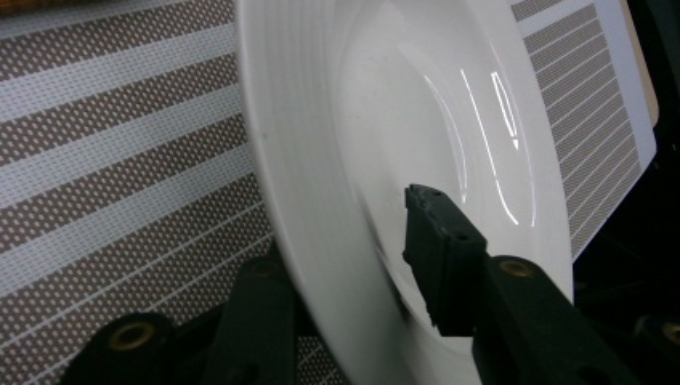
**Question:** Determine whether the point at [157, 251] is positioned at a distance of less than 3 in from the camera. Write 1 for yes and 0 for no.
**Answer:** 0

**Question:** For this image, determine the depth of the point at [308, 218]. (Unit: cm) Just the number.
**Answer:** 7.0

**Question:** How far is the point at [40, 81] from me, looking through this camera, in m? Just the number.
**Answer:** 0.106

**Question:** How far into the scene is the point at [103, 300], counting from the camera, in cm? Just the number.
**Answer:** 10.9

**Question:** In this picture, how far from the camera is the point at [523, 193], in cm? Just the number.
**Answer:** 18.6

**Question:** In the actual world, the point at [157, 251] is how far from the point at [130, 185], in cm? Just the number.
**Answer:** 2.4

